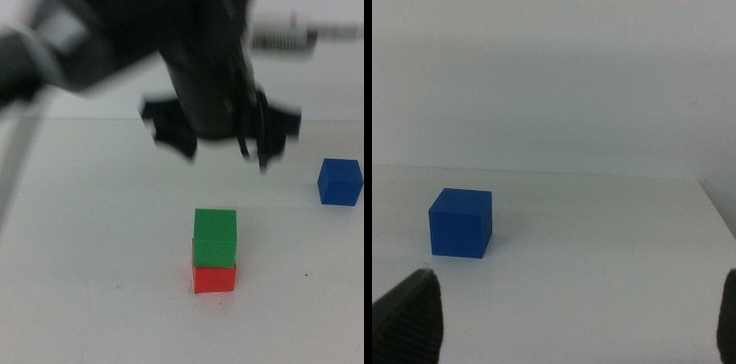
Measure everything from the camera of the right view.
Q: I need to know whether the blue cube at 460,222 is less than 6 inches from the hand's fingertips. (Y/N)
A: N
